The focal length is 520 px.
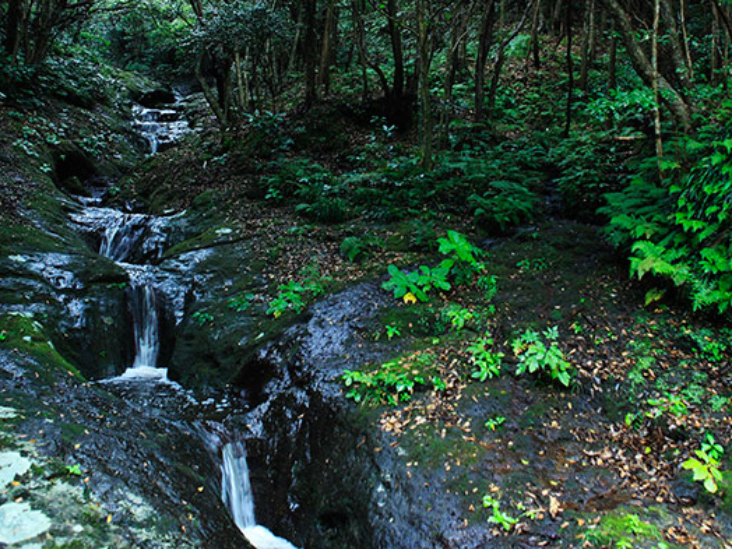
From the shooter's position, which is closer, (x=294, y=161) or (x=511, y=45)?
(x=294, y=161)

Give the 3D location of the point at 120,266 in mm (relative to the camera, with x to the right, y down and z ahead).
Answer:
(-4488, -157, 10365)

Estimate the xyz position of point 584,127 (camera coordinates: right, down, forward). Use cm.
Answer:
(570, -383, 1297)

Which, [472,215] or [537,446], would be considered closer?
[537,446]

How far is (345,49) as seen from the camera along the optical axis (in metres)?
22.1

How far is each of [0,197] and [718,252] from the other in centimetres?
1273

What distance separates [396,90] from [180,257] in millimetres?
7764

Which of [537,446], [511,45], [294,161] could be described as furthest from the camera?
[511,45]

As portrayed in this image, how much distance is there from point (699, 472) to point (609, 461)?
2.86 ft

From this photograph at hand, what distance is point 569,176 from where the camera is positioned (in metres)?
10.3

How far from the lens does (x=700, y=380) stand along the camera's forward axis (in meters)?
5.51

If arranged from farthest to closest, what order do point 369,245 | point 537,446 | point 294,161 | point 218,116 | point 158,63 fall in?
point 158,63 > point 218,116 > point 294,161 > point 369,245 > point 537,446

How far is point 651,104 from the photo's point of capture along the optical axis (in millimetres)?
7492

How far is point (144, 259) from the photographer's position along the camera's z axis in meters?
11.8

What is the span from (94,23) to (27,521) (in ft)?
112

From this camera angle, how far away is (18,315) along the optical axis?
26.5 feet

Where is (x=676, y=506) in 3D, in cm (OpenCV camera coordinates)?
(286, 214, 448)

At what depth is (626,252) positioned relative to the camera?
7.67m

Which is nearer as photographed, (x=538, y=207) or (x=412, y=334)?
(x=412, y=334)

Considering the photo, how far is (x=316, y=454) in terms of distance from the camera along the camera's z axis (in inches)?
253

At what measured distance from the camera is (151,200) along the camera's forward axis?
14569 mm

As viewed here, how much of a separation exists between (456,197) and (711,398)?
668 cm

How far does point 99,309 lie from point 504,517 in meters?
7.27
